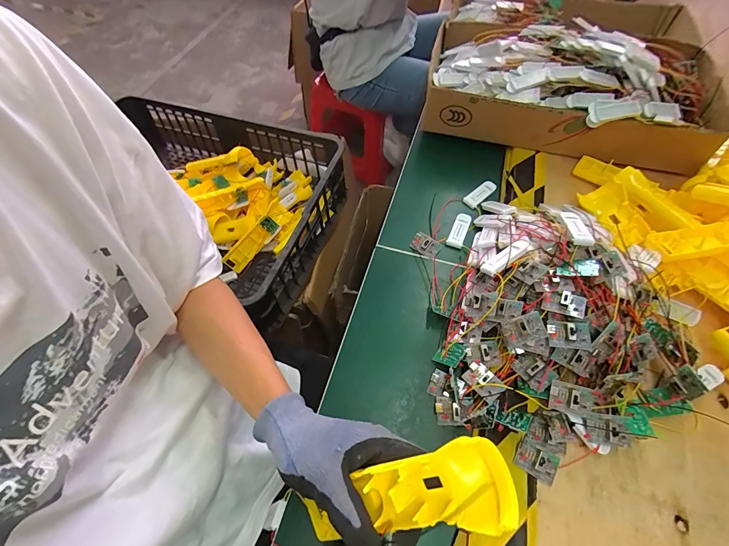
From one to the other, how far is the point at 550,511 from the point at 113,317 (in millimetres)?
392

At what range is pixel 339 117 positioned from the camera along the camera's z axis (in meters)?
1.242

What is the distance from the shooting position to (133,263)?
28.7 centimetres

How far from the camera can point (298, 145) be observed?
0.744 meters

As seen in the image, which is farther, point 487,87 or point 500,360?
point 487,87

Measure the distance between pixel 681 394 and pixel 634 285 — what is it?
0.107 meters

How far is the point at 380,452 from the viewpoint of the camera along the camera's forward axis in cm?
25.2

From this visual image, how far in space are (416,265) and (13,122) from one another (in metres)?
0.370

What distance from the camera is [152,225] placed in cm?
30.8

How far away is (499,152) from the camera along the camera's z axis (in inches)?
20.90

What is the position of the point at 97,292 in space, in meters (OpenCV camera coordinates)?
(-0.200, 0.015, 0.254)

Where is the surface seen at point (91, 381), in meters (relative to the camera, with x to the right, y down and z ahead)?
(-0.203, 0.081, 0.253)

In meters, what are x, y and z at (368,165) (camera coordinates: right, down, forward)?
(0.016, -0.421, 1.335)

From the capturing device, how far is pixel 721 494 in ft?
0.952

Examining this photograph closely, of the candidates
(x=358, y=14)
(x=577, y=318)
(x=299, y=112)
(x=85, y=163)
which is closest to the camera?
(x=85, y=163)

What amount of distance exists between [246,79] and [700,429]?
2.309 metres

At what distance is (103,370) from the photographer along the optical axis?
0.266 meters

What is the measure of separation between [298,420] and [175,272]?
19.5cm

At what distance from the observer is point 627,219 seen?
41.8 centimetres

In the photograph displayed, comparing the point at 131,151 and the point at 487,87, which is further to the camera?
the point at 487,87

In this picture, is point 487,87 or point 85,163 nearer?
point 85,163

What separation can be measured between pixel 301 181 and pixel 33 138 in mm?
606

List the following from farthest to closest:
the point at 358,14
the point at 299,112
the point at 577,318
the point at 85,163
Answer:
the point at 299,112 → the point at 358,14 → the point at 577,318 → the point at 85,163
